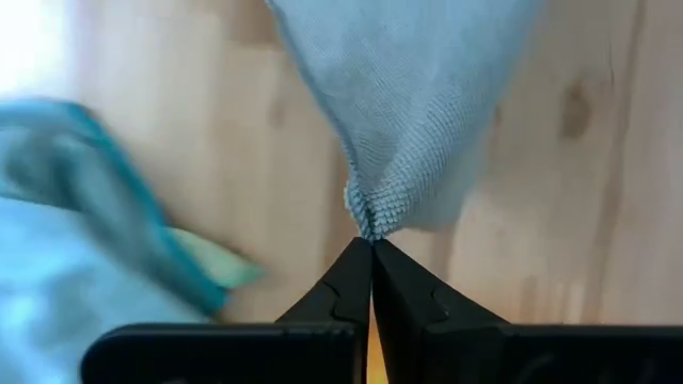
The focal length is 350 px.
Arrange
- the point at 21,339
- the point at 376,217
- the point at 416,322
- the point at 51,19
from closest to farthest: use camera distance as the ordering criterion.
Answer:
the point at 416,322 < the point at 376,217 < the point at 21,339 < the point at 51,19

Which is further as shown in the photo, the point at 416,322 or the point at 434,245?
the point at 434,245

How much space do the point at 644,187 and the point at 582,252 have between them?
54 millimetres

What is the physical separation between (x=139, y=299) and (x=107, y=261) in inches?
1.14

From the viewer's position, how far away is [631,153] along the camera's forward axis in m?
0.21

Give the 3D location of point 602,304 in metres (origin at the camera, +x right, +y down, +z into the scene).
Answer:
(0.166, 0.070, 0.220)

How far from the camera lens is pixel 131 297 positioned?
20.5 centimetres

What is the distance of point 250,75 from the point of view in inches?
9.11

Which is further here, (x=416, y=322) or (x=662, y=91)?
(x=662, y=91)

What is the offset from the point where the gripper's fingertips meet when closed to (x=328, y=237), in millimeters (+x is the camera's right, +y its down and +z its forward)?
(-21, 10, 125)

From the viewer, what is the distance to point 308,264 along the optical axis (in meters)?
0.24

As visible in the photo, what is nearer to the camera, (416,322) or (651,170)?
(416,322)

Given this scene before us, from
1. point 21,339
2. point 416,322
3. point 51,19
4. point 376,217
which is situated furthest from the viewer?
point 51,19

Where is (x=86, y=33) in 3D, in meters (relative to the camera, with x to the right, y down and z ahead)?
(-0.182, -0.114, 0.241)

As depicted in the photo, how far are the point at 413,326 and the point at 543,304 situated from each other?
204mm

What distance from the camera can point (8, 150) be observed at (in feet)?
0.65

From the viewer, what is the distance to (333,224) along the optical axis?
234 mm

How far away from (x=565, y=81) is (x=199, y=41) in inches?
9.38

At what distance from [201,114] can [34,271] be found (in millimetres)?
133

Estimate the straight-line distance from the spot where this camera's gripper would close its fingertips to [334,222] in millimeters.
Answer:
125

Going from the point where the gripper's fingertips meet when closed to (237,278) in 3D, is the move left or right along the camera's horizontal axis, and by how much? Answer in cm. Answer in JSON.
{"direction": "left", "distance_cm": 8.1}

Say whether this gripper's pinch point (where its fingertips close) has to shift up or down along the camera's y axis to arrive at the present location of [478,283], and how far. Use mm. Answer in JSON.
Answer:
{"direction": "down", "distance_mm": 39}

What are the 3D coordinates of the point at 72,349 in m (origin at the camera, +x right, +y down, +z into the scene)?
(-0.160, 0.091, 0.201)

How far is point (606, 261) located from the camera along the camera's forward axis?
0.22 m

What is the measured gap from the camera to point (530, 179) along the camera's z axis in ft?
0.71

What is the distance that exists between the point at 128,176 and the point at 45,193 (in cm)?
4.7

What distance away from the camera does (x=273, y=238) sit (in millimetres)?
239
